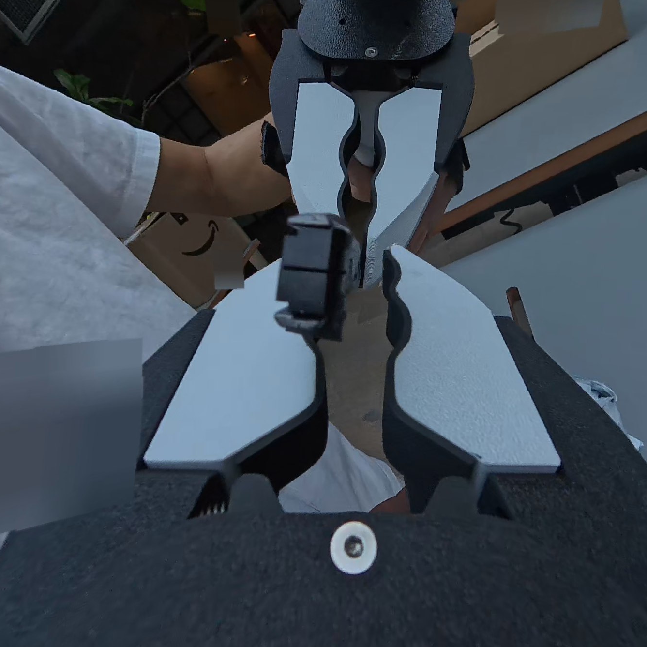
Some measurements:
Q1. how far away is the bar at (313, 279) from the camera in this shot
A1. 6.9 cm

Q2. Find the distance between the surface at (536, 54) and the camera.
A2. 79.2 cm

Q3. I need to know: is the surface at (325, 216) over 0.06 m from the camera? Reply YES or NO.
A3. YES

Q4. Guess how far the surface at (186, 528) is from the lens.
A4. 5.6 cm

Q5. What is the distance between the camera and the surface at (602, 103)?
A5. 63.2 cm

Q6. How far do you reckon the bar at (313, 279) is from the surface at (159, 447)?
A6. 3.7 cm

